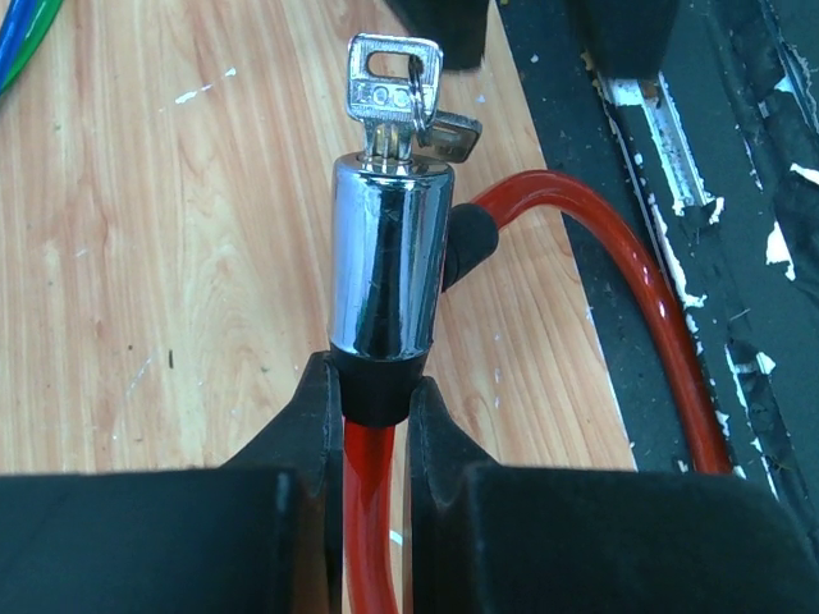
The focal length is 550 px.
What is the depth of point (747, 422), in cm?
20.2
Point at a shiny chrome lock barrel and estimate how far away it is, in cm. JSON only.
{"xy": [390, 178], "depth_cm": 10.3}
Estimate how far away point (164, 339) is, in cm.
30.1
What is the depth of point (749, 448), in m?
0.201
